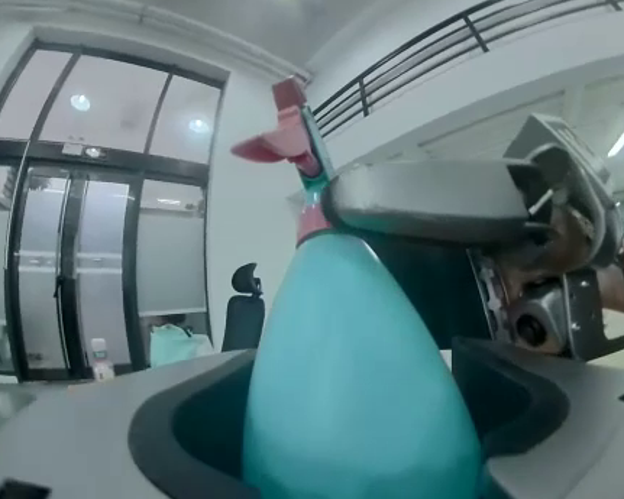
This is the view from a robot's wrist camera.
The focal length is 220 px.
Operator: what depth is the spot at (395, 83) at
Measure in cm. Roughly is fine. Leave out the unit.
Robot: 203
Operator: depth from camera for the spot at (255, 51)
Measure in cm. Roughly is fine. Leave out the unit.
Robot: 276
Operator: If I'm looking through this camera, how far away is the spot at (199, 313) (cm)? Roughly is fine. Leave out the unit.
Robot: 267
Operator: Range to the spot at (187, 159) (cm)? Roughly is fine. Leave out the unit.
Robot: 275
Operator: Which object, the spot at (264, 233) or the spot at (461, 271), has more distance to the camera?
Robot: spot at (264, 233)
